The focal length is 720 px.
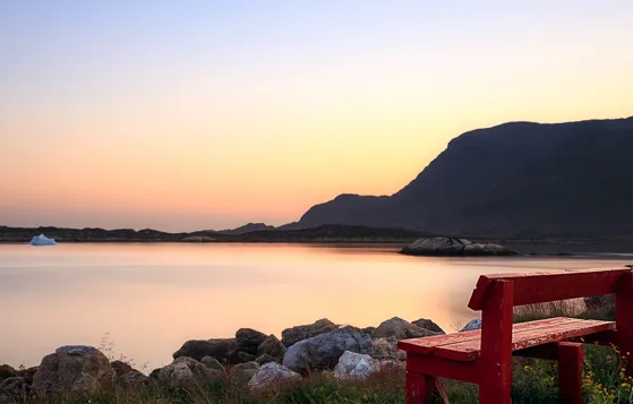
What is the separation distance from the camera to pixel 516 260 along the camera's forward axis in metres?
56.5

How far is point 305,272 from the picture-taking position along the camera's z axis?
5102 cm

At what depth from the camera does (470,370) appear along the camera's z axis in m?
5.92

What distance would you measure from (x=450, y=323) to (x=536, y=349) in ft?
60.4

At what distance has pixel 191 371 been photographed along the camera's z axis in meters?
11.9

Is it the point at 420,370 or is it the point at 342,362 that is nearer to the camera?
the point at 420,370

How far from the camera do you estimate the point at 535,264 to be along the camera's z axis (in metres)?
48.9

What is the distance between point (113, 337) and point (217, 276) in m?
25.0

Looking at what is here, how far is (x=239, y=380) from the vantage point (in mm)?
10937

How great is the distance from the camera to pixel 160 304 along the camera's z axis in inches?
1219

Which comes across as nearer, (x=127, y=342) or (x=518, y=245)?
(x=127, y=342)

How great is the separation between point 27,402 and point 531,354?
572cm

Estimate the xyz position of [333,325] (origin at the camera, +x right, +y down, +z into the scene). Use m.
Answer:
(0.33, 3.29, 19.39)

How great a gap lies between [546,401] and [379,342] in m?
7.55

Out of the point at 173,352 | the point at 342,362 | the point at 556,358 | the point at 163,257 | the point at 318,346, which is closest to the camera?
the point at 556,358

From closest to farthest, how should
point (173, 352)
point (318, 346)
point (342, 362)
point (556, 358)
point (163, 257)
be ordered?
point (556, 358) → point (342, 362) → point (318, 346) → point (173, 352) → point (163, 257)

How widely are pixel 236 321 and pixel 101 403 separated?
18061mm

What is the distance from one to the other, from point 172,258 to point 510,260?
32051 millimetres

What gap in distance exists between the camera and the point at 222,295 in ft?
115

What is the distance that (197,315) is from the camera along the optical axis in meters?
27.8

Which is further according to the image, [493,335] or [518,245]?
[518,245]

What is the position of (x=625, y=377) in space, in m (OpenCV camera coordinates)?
(2.99, 1.74, 7.73)

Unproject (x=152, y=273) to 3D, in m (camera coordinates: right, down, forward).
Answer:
(-11.88, 5.17, 50.18)
